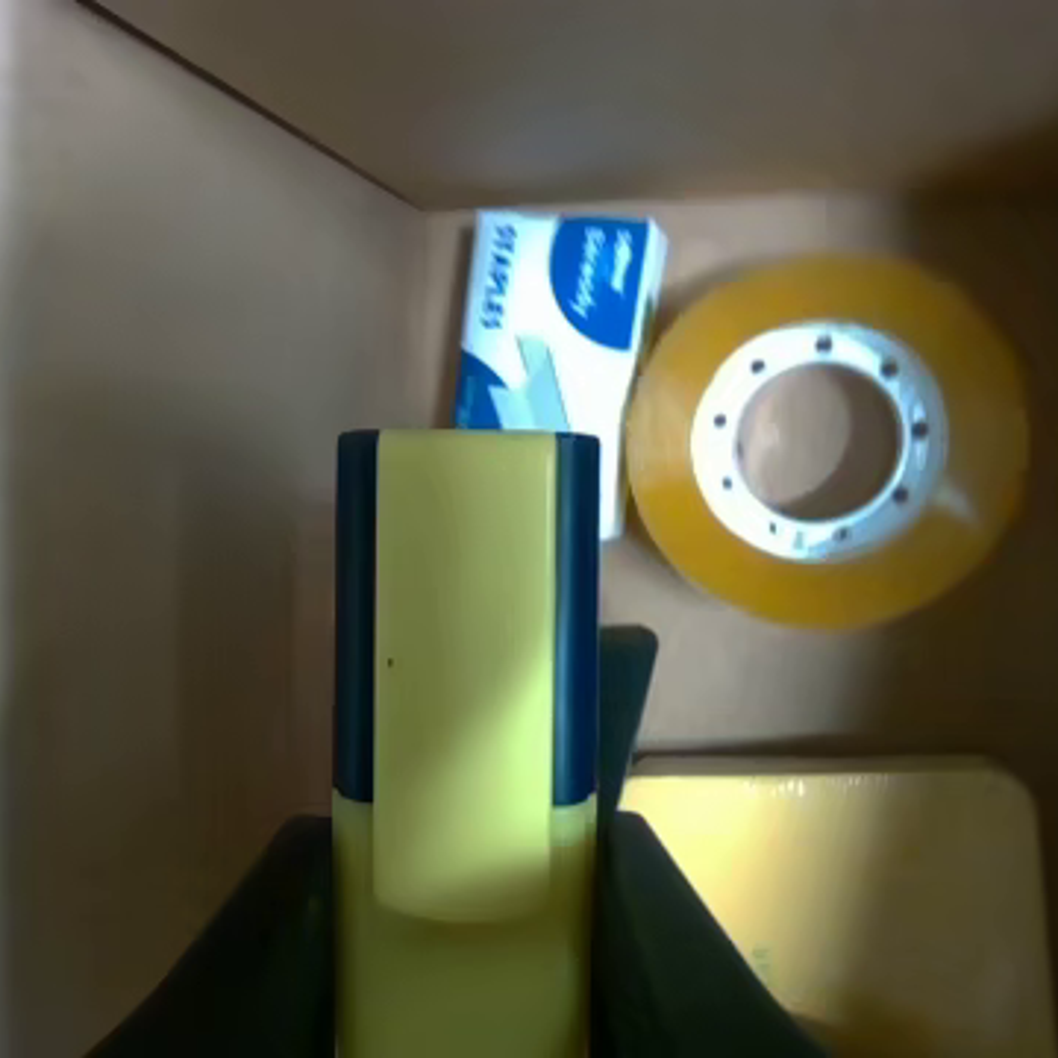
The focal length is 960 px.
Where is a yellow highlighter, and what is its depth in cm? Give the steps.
Location: (465, 715)
Endpoints: (337, 743), (595, 747)
Span in the image = √((595 − 337)² + (747 − 743)²) = 258 px
Real span ≈ 2.1 cm
Depth = focal length × real span / span in the image = 960 × 2.1 / 258 = 7.8 cm
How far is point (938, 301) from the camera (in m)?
0.142
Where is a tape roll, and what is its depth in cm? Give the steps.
Location: (856, 321)
Endpoints: (627, 442), (1027, 442)
Span in the image = 1027 − 627 = 400 px
Real span ≈ 5.8 cm
Depth = focal length × real span / span in the image = 960 × 5.8 / 400 = 13.9 cm
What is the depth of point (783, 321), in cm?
14.8
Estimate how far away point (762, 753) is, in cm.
15.9
